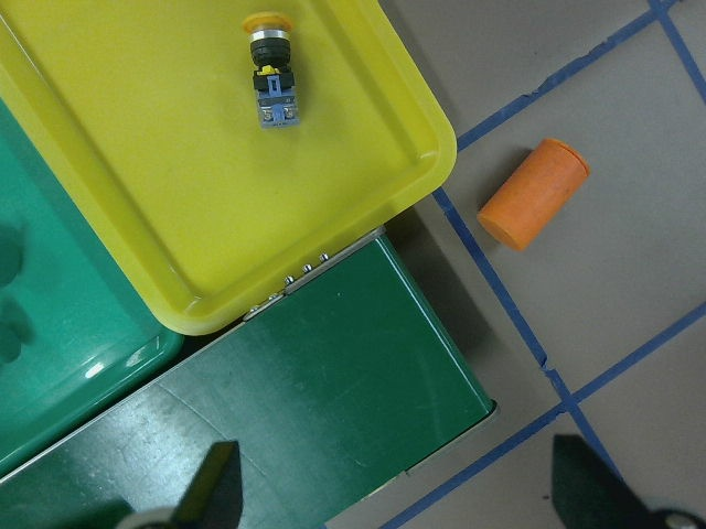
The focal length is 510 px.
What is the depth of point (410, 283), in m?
0.356
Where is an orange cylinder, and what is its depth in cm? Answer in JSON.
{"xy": [549, 175], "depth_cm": 38.6}
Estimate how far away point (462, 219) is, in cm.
42.5
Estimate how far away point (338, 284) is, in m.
0.348
